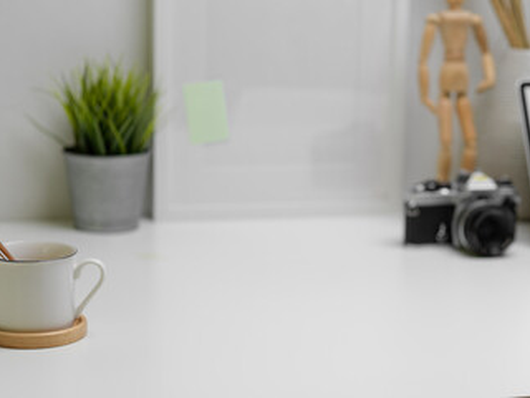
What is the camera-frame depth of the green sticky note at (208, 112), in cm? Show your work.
Edges: (202, 81), (210, 143)
Physical size across the line of sight ≈ 8.9 cm
Size in the image = √((210 - 202)² + (143 - 81)²) = 63 px
Focal length ≈ 990 px
Depth = focal length · physical size / size in the image = 990 · 8.9 / 63 = 139.9 cm
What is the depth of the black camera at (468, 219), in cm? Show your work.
Edges: (403, 215), (517, 216)
Physical size across the line of sight ≈ 14.8 cm
Size in the image = √((517 - 403)² + (216 - 215)²) = 114 px
Depth = focal length · physical size / size in the image = 990 · 14.8 / 114 = 128.5 cm
